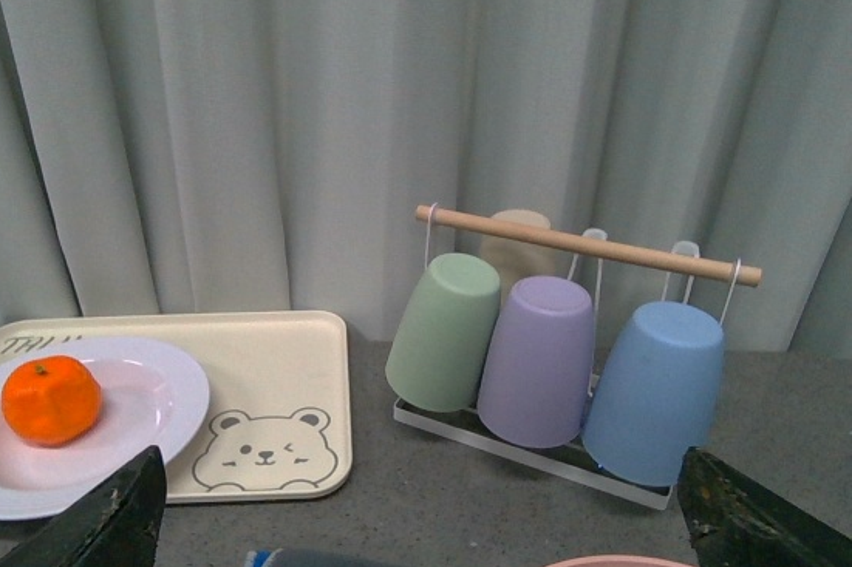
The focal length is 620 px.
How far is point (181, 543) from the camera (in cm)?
43.1
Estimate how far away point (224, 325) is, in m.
0.68
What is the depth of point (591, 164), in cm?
60.0
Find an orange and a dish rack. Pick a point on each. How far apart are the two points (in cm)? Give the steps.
Orange: pixel (50, 397), depth ~ 48.3 cm
Dish rack: pixel (568, 462), depth ~ 47.8 cm
Difference across the image ~ 40.9 cm
Depth difference = 48.3 - 47.8 = 0.5 cm
Total distance = sqrt(difference across the image**2 + depth difference**2) = sqrt(40.9**2 + 0.5**2) = 40.9 cm
